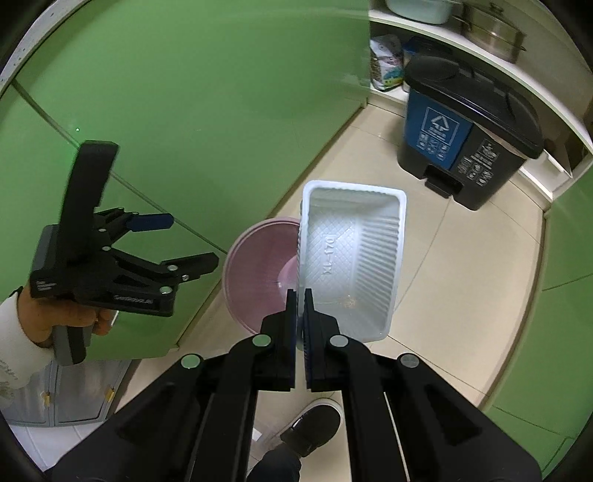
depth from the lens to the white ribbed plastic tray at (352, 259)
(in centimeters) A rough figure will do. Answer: 17
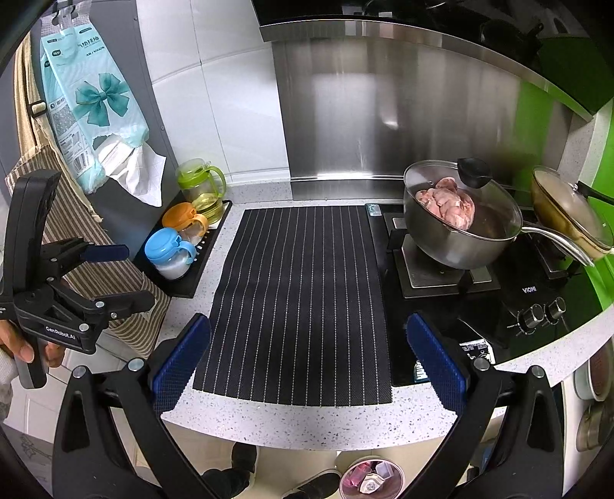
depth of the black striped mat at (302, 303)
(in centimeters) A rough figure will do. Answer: 40
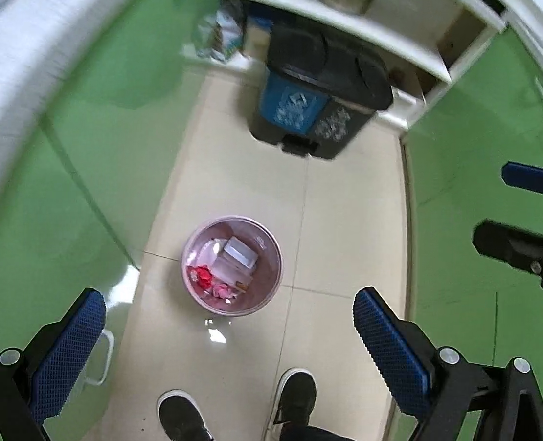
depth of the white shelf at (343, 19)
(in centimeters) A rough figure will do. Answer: 83
